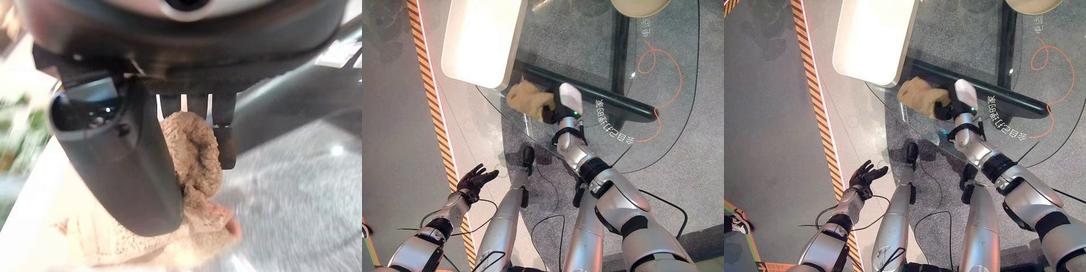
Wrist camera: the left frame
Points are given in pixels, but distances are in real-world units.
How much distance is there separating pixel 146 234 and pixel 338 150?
0.19m

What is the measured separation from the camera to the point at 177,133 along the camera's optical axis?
0.09 meters

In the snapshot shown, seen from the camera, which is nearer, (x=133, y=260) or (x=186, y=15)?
(x=186, y=15)

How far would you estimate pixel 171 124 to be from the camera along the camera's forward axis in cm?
9.1

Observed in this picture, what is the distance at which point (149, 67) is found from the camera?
0.05m

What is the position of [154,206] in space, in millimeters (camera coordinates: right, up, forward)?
(-11, -27, 71)

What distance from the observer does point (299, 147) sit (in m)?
0.18

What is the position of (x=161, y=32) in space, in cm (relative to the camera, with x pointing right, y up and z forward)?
(-0.5, 2.8, 4.4)

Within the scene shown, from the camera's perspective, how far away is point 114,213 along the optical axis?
2.75 inches

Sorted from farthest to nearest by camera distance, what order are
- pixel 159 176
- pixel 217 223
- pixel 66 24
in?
1. pixel 217 223
2. pixel 159 176
3. pixel 66 24

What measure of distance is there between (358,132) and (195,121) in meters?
0.17

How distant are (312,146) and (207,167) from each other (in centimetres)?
14.9

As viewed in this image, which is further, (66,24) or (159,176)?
(159,176)

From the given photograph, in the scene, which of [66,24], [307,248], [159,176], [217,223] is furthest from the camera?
[307,248]

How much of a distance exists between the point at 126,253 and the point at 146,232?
3.5cm

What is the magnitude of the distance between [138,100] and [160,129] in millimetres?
15

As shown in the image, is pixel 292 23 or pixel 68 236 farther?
pixel 68 236

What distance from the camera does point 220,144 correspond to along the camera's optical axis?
110 millimetres

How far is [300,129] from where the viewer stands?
0.550 feet

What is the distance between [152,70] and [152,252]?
0.10 metres

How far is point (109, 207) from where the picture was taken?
6.7cm

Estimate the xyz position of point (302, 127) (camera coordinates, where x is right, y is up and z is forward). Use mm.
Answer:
(118, 13, 166)

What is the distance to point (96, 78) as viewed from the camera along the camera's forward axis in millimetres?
53
